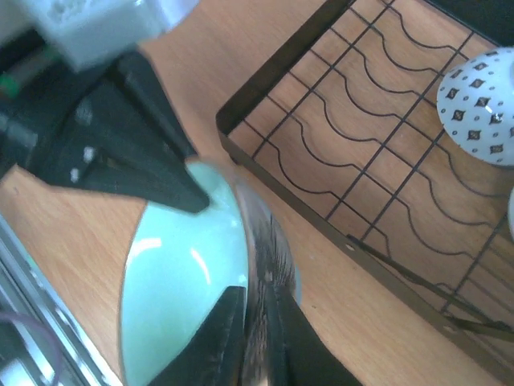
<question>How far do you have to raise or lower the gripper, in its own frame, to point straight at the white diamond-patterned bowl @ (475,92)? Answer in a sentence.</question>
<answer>The gripper's vertical error to the white diamond-patterned bowl @ (475,92), expressed in its own frame, is 2.9 cm up.</answer>
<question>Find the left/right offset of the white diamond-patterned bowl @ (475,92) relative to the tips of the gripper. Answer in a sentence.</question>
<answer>The left/right displacement of the white diamond-patterned bowl @ (475,92) relative to the tool tip is 19.3 cm to the right.</answer>
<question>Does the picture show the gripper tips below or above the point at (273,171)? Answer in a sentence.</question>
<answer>In the picture, the gripper tips are below the point at (273,171).</answer>
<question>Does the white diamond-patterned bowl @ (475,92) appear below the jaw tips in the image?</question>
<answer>No.</answer>
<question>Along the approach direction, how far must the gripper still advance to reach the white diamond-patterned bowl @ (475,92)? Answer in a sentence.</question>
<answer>The fingertips would draw even with the white diamond-patterned bowl @ (475,92) after a forward move of 21.8 cm.</answer>
